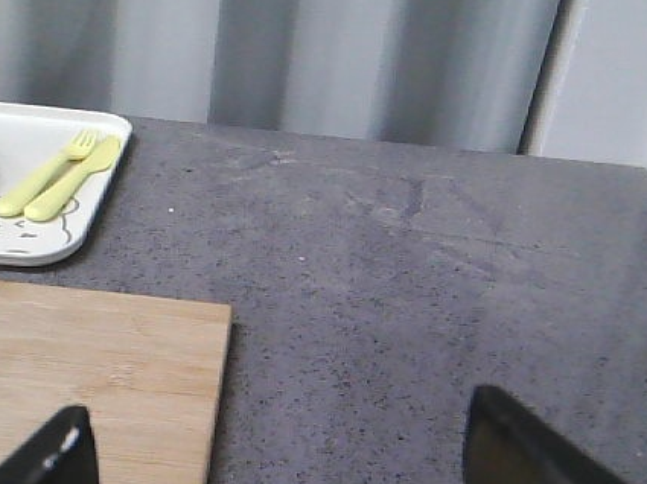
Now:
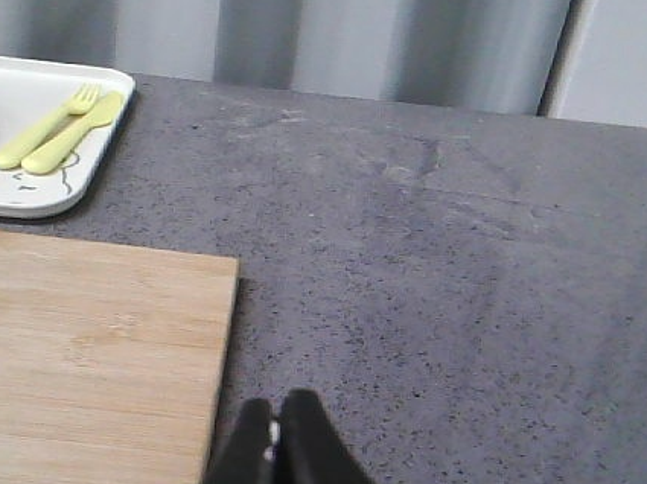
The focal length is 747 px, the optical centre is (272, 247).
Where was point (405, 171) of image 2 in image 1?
[391, 212]
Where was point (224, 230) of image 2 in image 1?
[218, 275]
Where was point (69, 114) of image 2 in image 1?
[68, 160]
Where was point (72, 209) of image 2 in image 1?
[72, 256]
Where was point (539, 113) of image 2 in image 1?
[520, 151]
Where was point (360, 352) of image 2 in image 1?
[347, 396]
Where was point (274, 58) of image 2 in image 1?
[266, 100]
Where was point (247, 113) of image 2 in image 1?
[240, 155]
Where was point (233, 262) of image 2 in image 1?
[226, 308]
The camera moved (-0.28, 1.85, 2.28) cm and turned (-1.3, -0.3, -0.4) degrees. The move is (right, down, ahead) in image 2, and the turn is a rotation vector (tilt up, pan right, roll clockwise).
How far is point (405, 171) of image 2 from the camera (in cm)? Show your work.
In image 1: (391, 212)
Lens distortion: small
With the camera's turn undone = (391, 212) rotated by (1.3, 0.3, 0.4) degrees = (395, 196)
Disparity in y = 196 - 171 = 25 px
Pixels from centre = 196 - 247 = -51 px
Depth = (focal length * move down - pixels from centre * move ahead) / disparity = (747 * 1.85 - (-51) * 2.28) / 25 = (1381.95 - (-116.28)) / 25 = 1498.23 / 25 = 59.9 cm
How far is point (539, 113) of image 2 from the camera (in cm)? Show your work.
In image 1: (520, 151)
Lens distortion: small
With the camera's turn undone = (520, 151) rotated by (1.3, 0.3, 0.4) degrees = (526, 135)
Disparity in y = 135 - 113 = 22 px
Pixels from centre = 135 - 247 = -112 px
Depth = (focal length * move down - pixels from centre * move ahead) / disparity = (747 * 1.85 - (-112) * 2.28) / 22 = (1381.95 - (-255.36)) / 22 = 1637.31 / 22 = 74.4 cm
